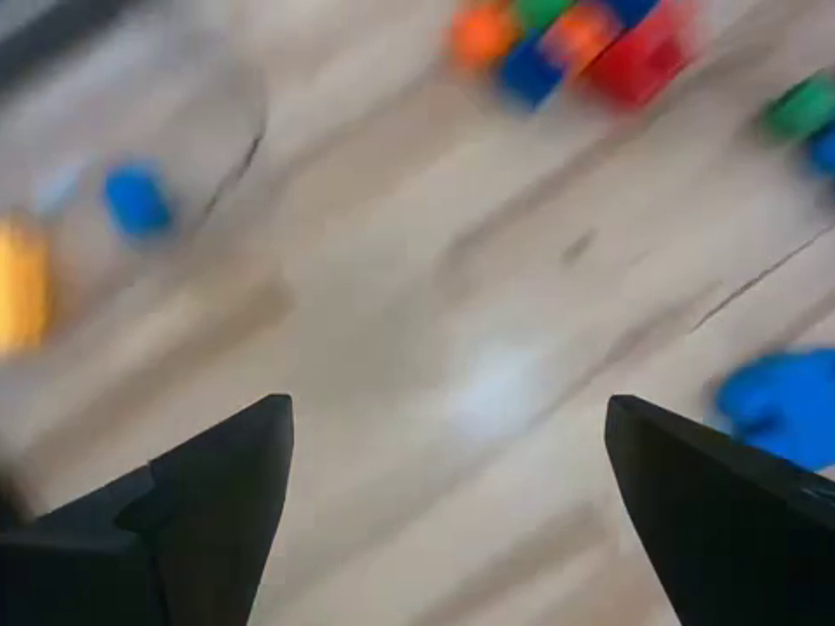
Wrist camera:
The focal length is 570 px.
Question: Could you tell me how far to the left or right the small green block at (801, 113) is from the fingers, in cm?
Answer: Right 22.4 centimeters

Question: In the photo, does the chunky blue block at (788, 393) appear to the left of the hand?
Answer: No

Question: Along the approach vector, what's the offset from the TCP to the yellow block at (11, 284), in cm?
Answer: Approximately 19.6 centimeters

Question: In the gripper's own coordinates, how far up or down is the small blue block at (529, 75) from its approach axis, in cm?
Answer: Up 7.7 centimeters

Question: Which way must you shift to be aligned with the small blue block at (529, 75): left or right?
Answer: Right

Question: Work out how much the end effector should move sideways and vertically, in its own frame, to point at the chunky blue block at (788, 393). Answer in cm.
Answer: Right 21.2 centimeters / down 9.5 centimeters

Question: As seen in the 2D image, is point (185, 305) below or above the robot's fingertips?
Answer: Above

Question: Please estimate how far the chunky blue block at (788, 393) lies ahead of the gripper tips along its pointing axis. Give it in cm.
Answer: Approximately 19.2 centimeters

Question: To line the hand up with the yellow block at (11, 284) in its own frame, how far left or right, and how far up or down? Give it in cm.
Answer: Left 22.5 centimeters / down 3.2 centimeters

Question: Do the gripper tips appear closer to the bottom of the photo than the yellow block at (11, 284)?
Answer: Yes

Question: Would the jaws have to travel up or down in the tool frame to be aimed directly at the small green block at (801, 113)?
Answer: Up

